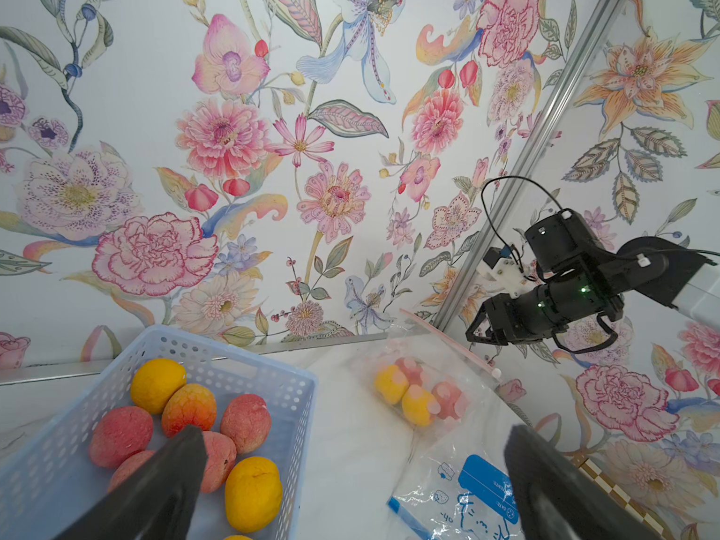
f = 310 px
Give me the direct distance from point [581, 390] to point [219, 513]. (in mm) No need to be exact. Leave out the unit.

739

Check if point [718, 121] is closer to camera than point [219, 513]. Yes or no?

No.

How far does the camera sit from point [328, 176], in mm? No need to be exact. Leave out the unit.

567

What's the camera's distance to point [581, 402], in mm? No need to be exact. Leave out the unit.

706

